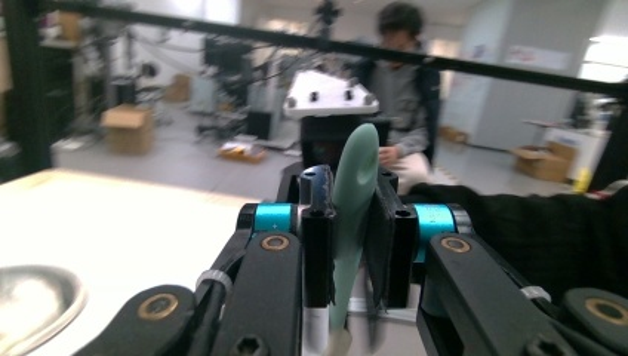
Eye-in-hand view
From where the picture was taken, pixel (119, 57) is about 3155 mm away.
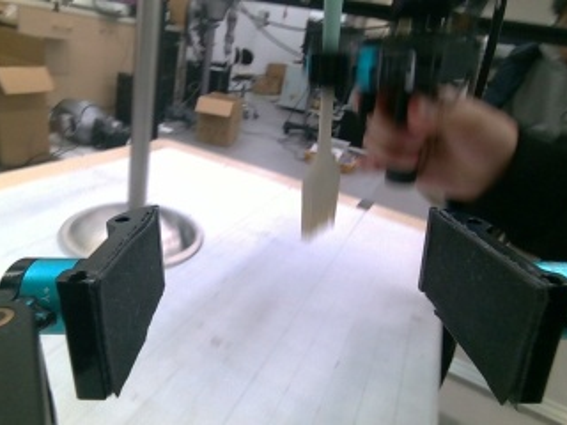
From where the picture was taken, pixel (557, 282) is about 68 mm away.
